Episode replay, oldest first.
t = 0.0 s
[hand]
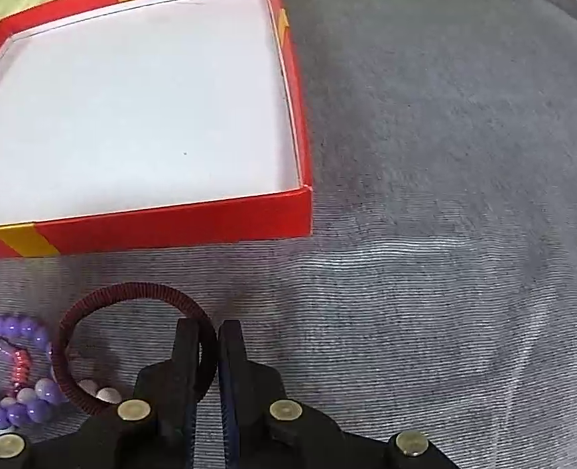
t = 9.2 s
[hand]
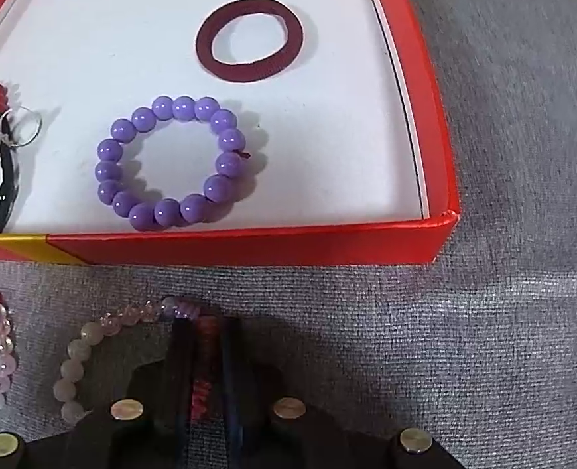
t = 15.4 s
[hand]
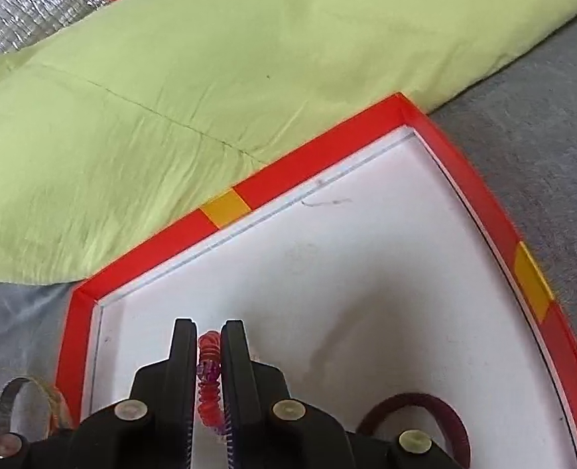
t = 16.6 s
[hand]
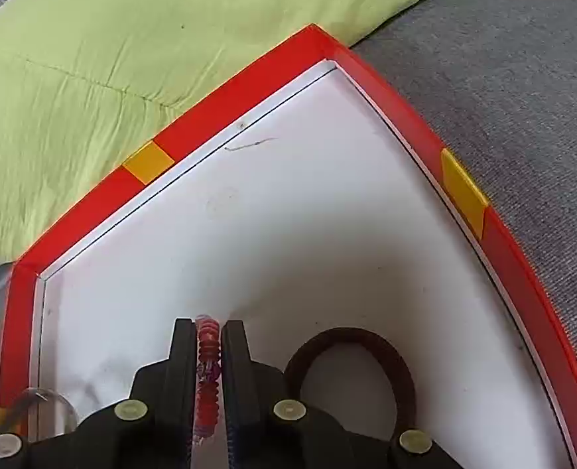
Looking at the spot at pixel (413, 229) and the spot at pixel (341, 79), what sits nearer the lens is the spot at pixel (413, 229).
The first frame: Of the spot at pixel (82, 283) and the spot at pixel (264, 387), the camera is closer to the spot at pixel (264, 387).
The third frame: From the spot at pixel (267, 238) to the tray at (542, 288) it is 16 centimetres.
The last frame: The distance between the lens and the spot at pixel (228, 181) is 21 centimetres.
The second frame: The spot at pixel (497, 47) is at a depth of 17 centimetres.
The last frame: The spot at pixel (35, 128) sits 23 centimetres from the camera.
